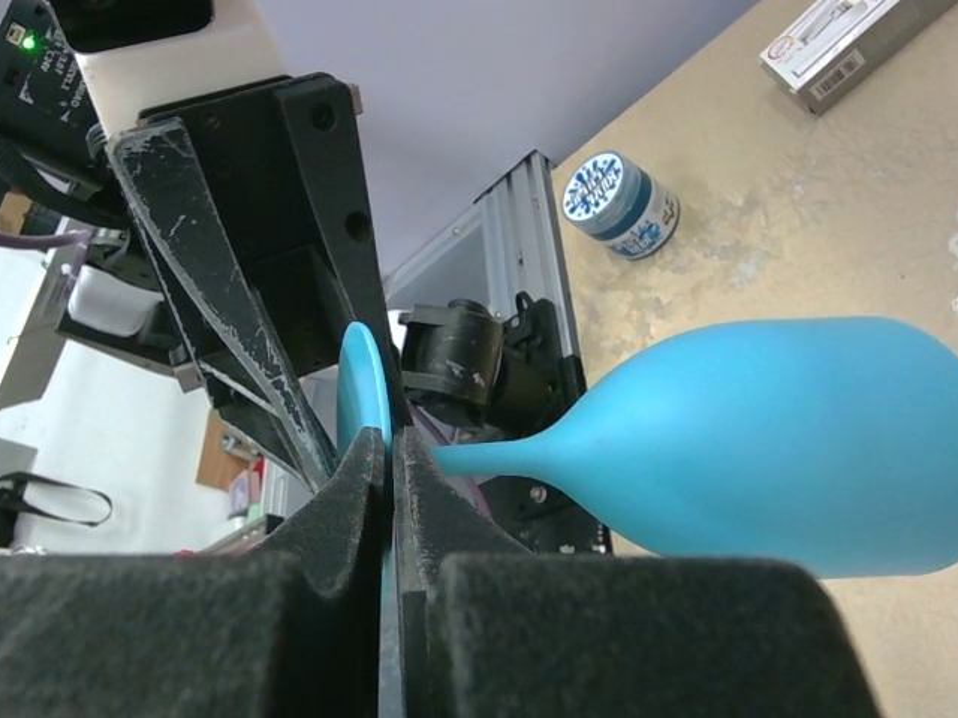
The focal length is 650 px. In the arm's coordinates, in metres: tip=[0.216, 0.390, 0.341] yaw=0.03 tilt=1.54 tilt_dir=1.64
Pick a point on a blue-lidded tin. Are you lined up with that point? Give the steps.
Blue-lidded tin: pixel (615, 202)
Where the gripper would land if lowered straight down: (939, 638)
Gap right in the picture ≈ -0.055 m
Gap up in the picture ≈ 0.317 m
Picture right, in the arm's axes = (cos(yaw), sin(yaw)) = (cos(0.03), sin(0.03)) = (1.000, 0.030)
Picture up, in the arm's axes = (-sin(yaw), cos(yaw)) = (-0.030, 1.000)
Move = gap right · picture right + gap up · picture up = -0.055 · (1.000, 0.030) + 0.317 · (-0.030, 1.000) = (-0.065, 0.315) m
New position = tip + move = (0.216, 0.390) + (-0.065, 0.315) = (0.151, 0.705) m
Length of the move = √((-0.065)² + 0.315²) = 0.322 m
Lined up (within 0.02 m)? 0.322 ≥ 0.02, so no
